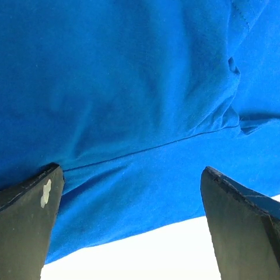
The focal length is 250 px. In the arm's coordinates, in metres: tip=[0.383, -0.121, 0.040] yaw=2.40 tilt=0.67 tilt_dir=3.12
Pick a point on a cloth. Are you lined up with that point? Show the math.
Cloth: at (109, 105)
Where the gripper would land if lowered straight down: (112, 158)
Error right in the picture ≈ -0.001 m
Error up in the picture ≈ 0.035 m
Picture right, in the arm's axes = (cos(yaw), sin(yaw)) = (cos(2.40), sin(2.40)) = (-0.737, 0.675)
Picture up, in the arm's axes = (-sin(yaw), cos(yaw)) = (-0.675, -0.737)
Move = error right × picture right + error up × picture up = -0.001 × (-0.737, 0.675) + 0.035 × (-0.675, -0.737) = (-0.023, -0.026) m
Target = tip + move = (0.383, -0.121) + (-0.023, -0.026) = (0.360, -0.147) m
Length of the move = √((-0.023)² + (-0.026)²) = 0.035 m
Lined up (within 0.02 m)? 0.035 ≥ 0.02, so no
